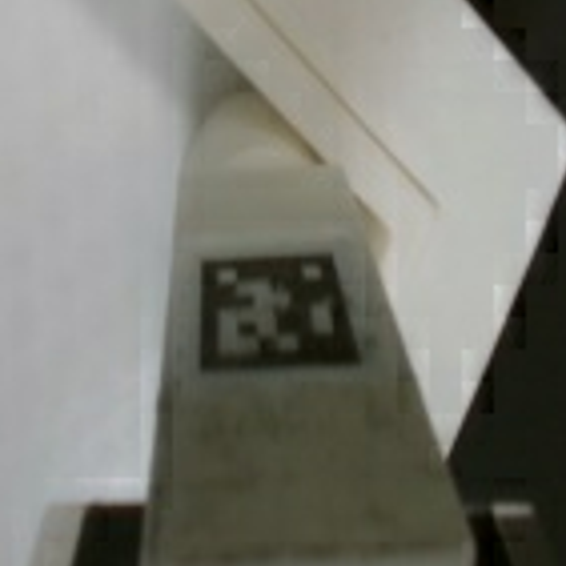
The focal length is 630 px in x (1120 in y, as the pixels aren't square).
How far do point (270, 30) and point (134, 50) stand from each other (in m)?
0.038

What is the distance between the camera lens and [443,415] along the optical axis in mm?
137

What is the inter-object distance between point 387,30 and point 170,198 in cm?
5.5

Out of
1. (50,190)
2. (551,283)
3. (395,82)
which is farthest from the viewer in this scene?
(551,283)

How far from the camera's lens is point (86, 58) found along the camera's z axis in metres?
0.136

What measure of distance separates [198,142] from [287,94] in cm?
2.4

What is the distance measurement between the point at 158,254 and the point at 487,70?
7.5cm

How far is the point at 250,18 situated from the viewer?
0.113 m

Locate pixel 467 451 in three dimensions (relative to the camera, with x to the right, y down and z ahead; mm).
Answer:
(48, 25, 172)

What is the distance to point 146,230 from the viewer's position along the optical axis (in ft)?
0.479

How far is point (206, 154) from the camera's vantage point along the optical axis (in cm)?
12.7

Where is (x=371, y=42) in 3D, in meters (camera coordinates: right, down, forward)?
(0.016, -0.025, 0.117)

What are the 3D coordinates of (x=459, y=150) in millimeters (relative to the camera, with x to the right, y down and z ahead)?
(34, -15, 125)

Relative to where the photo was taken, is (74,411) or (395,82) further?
(74,411)

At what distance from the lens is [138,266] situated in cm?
14.8

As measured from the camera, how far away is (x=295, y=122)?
0.119 m

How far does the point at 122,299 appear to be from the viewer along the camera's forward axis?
0.149 metres

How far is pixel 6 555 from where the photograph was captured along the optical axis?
0.524 ft

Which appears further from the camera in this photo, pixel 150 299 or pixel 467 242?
pixel 150 299

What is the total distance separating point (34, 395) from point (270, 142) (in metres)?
0.071

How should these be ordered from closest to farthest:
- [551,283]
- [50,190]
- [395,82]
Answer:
[395,82] → [50,190] → [551,283]

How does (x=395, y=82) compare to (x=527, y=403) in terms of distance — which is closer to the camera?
(x=395, y=82)
